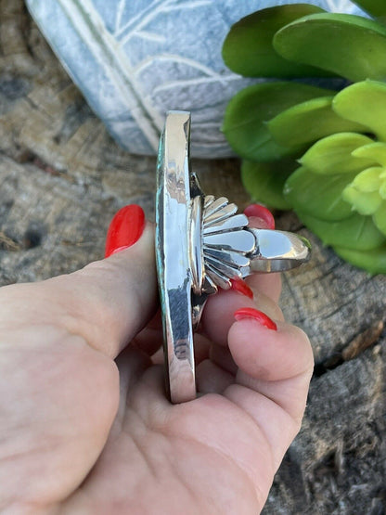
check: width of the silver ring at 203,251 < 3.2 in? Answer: Yep.
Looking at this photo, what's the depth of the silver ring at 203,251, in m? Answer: Its depth is about 0.222 m.
